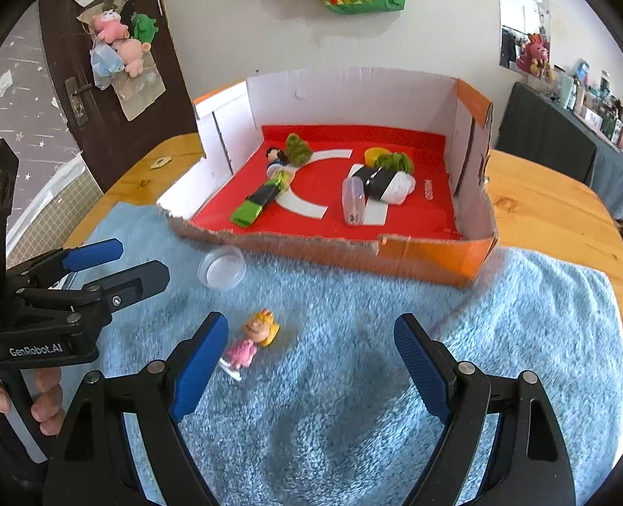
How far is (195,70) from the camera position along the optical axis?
108.4 centimetres

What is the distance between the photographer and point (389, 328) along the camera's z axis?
149mm

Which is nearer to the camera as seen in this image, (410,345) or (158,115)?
(410,345)

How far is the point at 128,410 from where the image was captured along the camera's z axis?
0.052 m

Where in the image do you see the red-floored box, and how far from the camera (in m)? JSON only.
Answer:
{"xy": [432, 267], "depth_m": 0.141}

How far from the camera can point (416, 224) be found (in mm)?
196

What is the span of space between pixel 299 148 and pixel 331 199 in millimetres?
86

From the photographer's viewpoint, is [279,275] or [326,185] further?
[326,185]

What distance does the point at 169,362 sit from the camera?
0.070 metres

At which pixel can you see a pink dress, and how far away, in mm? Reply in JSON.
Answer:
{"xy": [251, 343], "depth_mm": 149}

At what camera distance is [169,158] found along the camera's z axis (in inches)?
16.07

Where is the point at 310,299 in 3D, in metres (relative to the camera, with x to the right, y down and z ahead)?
(-0.001, 0.033, 0.171)

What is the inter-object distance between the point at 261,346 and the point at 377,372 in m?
0.076

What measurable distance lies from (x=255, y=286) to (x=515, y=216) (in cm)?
27.3

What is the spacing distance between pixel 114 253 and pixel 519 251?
1.134 feet

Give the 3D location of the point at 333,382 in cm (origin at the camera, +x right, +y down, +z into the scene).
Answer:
(1.3, 7.7, 13.3)

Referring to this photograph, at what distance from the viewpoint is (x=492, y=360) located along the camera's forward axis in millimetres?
119

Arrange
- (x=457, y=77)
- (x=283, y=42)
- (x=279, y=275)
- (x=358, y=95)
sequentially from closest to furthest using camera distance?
1. (x=279, y=275)
2. (x=358, y=95)
3. (x=457, y=77)
4. (x=283, y=42)

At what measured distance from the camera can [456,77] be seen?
78.1cm
